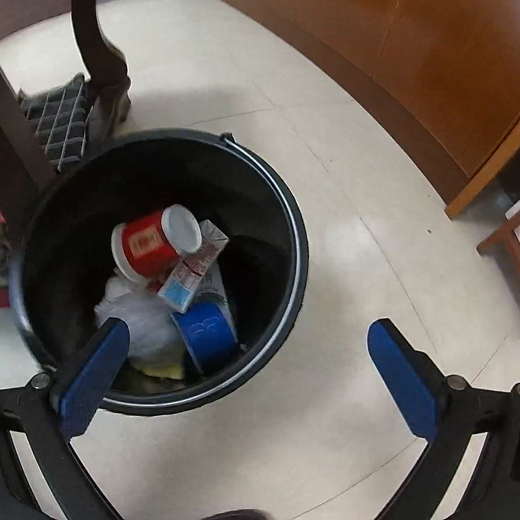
1. As seen in the frame, should the blue container located at (205, 331) be carried up or down to reach the red paper cup located at (146, 245)?
up
2. Is the red paper cup located at (146, 245) wider than what fits between fingers that open to 9 cm? (yes/no)
No.
3. Please state how far the black bucket located at (61, 269) has to travel left/right, up/down and forward/back, in directions relative to the camera, to get to the red paper cup located at (146, 245). Report lengths in cm. A rough figure will do.
right 9, up 2, forward 3
4. The black bucket located at (61, 269) is the target. Which way does the blue container located at (205, 331) have to move in the image to reach it, right or left?
left
